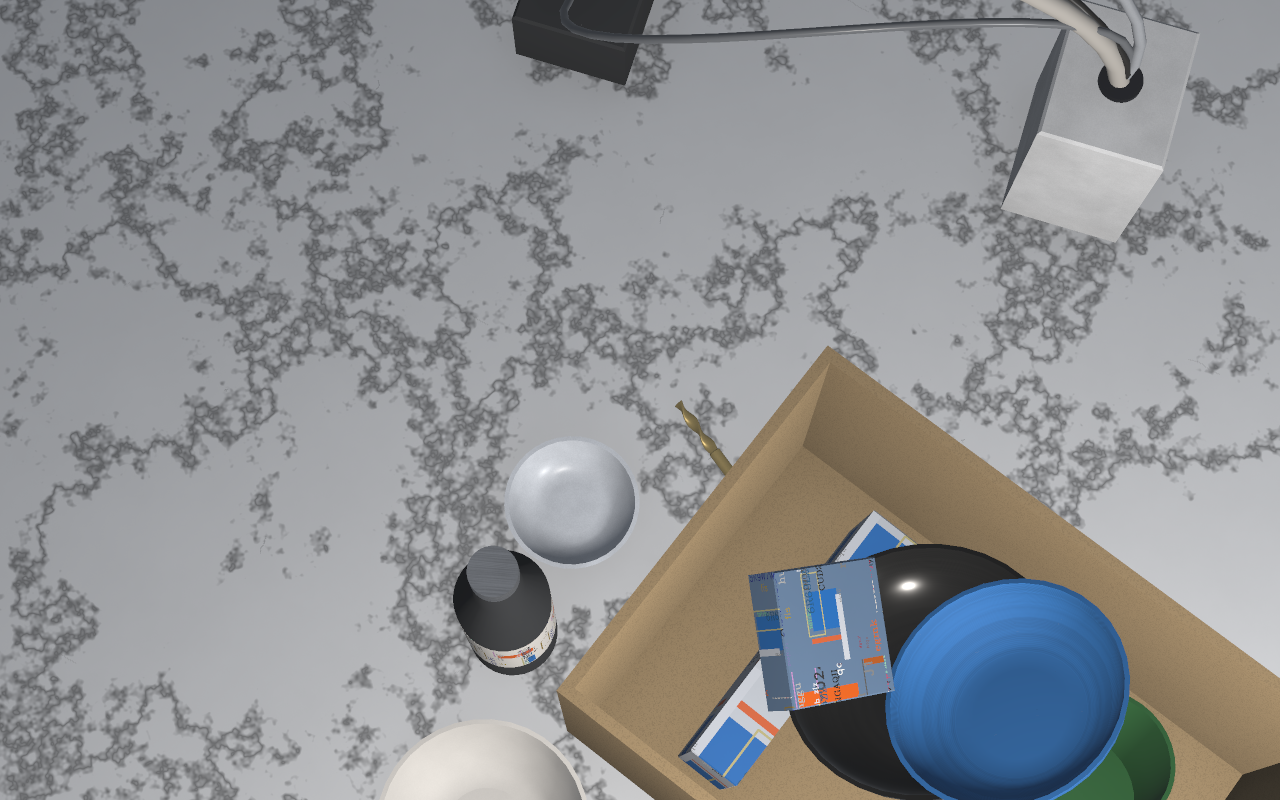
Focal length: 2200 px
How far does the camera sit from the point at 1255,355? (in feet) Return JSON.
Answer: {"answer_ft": 5.1}
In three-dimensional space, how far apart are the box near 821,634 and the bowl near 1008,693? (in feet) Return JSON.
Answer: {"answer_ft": 0.4}
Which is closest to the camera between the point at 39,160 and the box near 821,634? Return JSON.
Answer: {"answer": "box near 821,634"}
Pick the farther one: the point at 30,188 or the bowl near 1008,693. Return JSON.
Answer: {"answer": "point at 30,188"}
